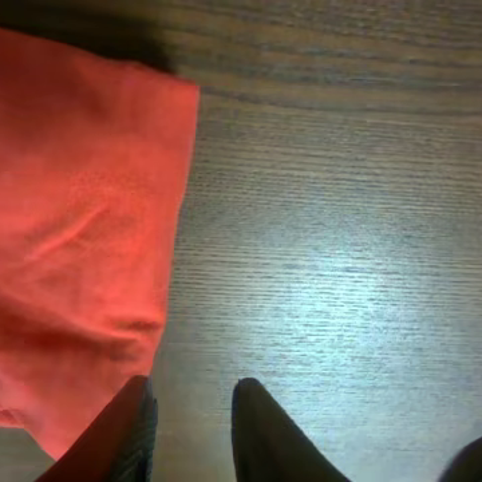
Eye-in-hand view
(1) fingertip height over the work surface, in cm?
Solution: about 10.5 cm
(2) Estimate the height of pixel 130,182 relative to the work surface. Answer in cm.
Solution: about 1.7 cm
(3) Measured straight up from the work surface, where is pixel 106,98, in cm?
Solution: about 1.9 cm
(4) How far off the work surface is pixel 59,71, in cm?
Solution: about 1.7 cm
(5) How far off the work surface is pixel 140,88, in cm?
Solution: about 1.9 cm
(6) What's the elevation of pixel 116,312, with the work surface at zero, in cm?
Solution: about 1.5 cm
